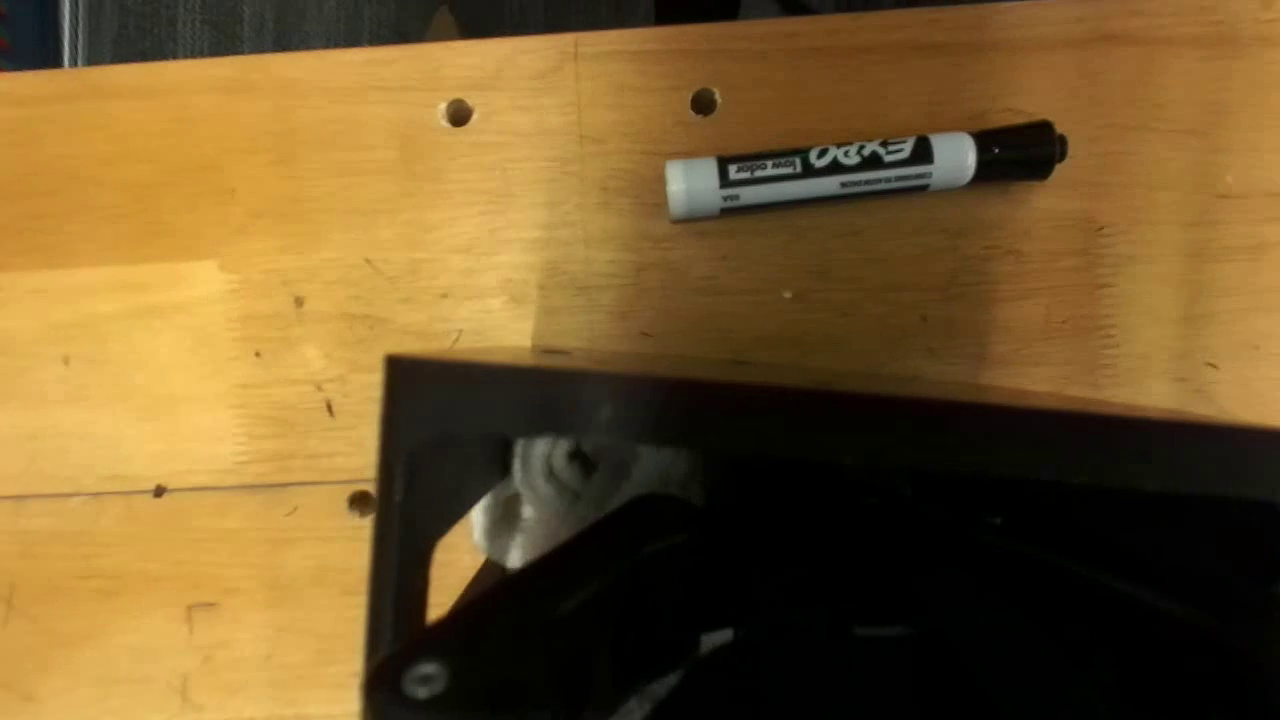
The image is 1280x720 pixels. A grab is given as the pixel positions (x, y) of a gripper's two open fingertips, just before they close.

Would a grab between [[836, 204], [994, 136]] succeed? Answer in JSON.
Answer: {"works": false, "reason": "too_narrow"}

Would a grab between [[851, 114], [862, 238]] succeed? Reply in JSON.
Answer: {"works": true}

